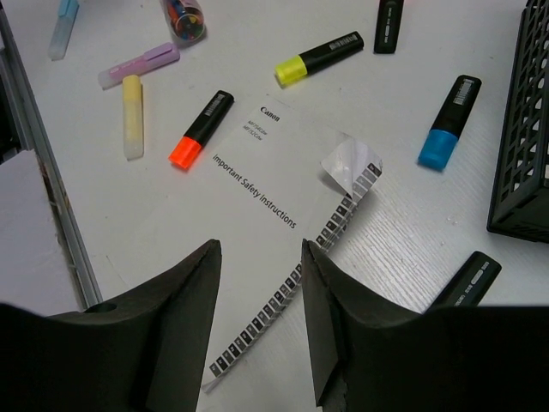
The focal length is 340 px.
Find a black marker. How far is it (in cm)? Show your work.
Pixel: (389, 13)
Endpoints: (377, 25), (399, 28)
Size in pixels = sqrt((399 - 377)**2 + (28 - 25)**2) = 22 px
True size ~ 2.5 cm
Distance from the camera = focal length * true size / size in pixels = 340 * 2.5 / 22 = 38.6 cm
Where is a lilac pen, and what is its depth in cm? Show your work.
Pixel: (163, 55)
Endpoints: (99, 81), (178, 49)
Size in pixels = sqrt((178 - 99)**2 + (81 - 49)**2) = 85 px
True size ~ 12.1 cm
Distance from the camera = focal length * true size / size in pixels = 340 * 12.1 / 85 = 48.4 cm
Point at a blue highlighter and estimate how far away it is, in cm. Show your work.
Pixel: (449, 124)
Endpoints: (438, 116), (463, 128)
Size in pixels = sqrt((463 - 438)**2 + (128 - 116)**2) = 28 px
True size ~ 2.6 cm
Distance from the camera = focal length * true size / size in pixels = 340 * 2.6 / 28 = 31.6 cm
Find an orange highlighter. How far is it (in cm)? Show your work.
Pixel: (201, 130)
Endpoints: (177, 165), (227, 93)
Size in pixels = sqrt((227 - 177)**2 + (165 - 93)**2) = 88 px
True size ~ 10.5 cm
Distance from the camera = focal length * true size / size in pixels = 340 * 10.5 / 88 = 40.6 cm
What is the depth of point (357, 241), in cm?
31.8
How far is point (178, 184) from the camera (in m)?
0.384
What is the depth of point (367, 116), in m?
0.361
